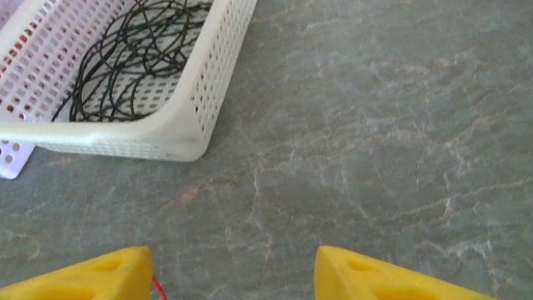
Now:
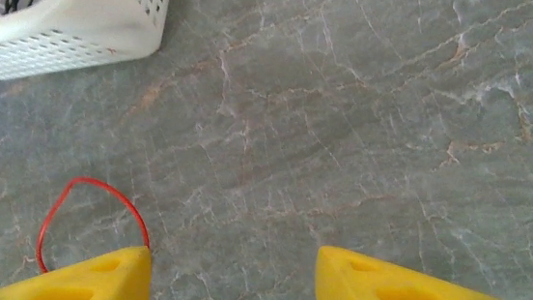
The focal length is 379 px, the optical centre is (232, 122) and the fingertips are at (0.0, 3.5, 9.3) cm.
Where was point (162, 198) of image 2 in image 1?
[187, 289]
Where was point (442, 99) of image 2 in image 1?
[431, 249]
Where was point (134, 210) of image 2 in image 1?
[162, 295]
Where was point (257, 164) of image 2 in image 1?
[275, 274]
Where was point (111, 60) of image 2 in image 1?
[160, 158]
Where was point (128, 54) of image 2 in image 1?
[178, 157]
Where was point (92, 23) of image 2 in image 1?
[165, 137]
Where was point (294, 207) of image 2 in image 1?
out of view
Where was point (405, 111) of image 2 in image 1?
[400, 253]
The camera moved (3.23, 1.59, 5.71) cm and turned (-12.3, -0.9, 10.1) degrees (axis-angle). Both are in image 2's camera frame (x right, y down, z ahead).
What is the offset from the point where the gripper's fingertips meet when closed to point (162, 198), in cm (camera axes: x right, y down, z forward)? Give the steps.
Same point in image 1: (187, 289)
Lens distortion: small
Without the rotation = (187, 289) rotated by (12.3, 0.9, -10.1) degrees = (217, 203)
Parallax in x = 217 - 162 = 55 px
Pixels from centre = 217 - 232 = -15 px
Depth = (focal length · move right - pixels from centre · move ahead) / parallax = (379 · 3.23 - (-15) · 5.71) / 55 = (1224.17 - (-85.65)) / 55 = 1309.82 / 55 = 23.8 cm
Right of the camera = (x - centre x) · depth / focal length = (162 - 232) · 23.8 / 379 = -4.4 cm
Down from the camera = (y - centre y) · depth / focal length = (198 - 122) · 23.8 / 379 = 4.8 cm
Offset = (right, down, depth) - fingertips = (-4.4, 4.8, 23.8) - (0.0, 3.5, 9.3) = (-4.4, 1.3, 14.5) cm
Between the fingers? no
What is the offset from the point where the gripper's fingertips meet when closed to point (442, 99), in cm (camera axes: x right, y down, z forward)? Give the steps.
Same point in image 1: (431, 249)
Lens distortion: small
Without the rotation = (431, 249) rotated by (12.3, 0.9, -10.1) degrees = (443, 129)
Parallax in y = 129 - 99 = 30 px
Pixels from centre = 129 - 122 = 7 px
Depth = (focal length · move down - pixels from centre · move ahead) / parallax = (379 · 1.59 - 7 · 5.71) / 30 = (602.61 - 39.97) / 30 = 562.64 / 30 = 18.8 cm
Right of the camera = (x - centre x) · depth / focal length = (442 - 232) · 18.8 / 379 = 10.4 cm
Down from the camera = (y - centre y) · depth / focal length = (99 - 122) · 18.8 / 379 = -1.1 cm
Offset = (right, down, depth) - fingertips = (10.4, -1.1, 18.8) - (0.0, 3.5, 9.3) = (10.4, -4.6, 9.5) cm
Between the fingers? no
